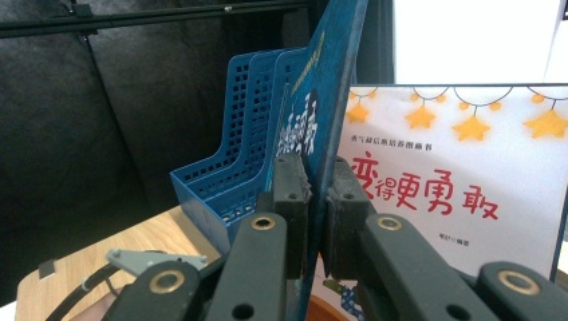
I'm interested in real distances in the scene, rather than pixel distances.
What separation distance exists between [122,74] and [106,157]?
32.7 cm

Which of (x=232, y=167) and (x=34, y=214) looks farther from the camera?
(x=34, y=214)

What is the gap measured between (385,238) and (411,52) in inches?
67.41

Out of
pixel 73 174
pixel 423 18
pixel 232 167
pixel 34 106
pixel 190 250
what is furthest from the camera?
pixel 423 18

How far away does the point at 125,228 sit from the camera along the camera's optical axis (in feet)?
4.054

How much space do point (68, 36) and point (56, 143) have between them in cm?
37.2

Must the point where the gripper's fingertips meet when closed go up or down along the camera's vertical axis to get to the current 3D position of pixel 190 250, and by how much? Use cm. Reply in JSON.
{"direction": "down", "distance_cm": 14.3}

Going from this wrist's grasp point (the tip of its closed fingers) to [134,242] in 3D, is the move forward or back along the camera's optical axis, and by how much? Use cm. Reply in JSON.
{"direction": "forward", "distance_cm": 40.8}

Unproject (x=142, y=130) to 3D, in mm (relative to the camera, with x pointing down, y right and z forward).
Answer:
(-122, -579, 1194)

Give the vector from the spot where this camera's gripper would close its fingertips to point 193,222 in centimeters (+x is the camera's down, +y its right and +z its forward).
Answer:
(11.0, -17.6, 42.9)

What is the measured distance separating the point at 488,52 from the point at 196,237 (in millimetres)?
1580

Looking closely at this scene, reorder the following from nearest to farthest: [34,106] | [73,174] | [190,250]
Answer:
[190,250] < [34,106] < [73,174]

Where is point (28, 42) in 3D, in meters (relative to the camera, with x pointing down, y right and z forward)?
(-0.379, -0.817, 0.929)

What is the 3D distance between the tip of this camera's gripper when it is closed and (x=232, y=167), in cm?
44.6

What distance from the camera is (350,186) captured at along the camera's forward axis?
3.30 inches

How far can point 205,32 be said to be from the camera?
126.0cm

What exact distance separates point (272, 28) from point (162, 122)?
28.19 inches

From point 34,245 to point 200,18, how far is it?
105.5 cm

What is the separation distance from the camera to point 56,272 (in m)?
0.476

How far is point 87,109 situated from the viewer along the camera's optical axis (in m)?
1.058

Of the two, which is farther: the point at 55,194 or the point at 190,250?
the point at 55,194

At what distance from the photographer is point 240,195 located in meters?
0.472

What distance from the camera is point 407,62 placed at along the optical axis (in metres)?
1.563

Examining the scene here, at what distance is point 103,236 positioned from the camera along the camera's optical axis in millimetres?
1183

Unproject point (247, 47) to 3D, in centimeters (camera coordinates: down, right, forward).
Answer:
(-54.1, -17.4, 139.4)

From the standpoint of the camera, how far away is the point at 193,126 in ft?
4.327

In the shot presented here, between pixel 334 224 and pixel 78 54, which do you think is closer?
pixel 334 224
